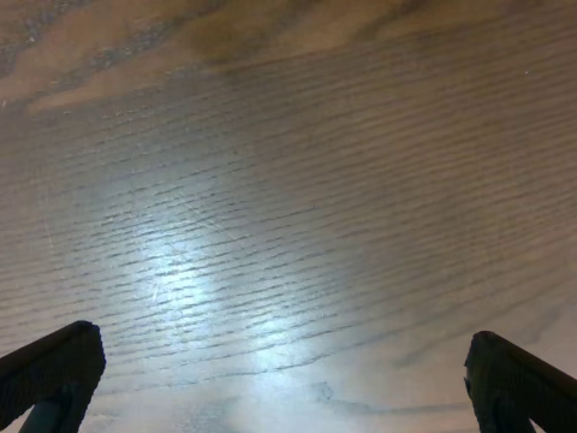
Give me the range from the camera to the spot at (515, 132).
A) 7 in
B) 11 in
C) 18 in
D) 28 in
A
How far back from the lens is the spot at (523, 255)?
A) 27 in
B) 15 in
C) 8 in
C
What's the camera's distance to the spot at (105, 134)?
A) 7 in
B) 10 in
A
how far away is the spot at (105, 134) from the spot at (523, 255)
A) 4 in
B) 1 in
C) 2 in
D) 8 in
D
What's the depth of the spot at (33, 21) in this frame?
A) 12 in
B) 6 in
B
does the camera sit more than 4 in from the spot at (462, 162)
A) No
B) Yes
B
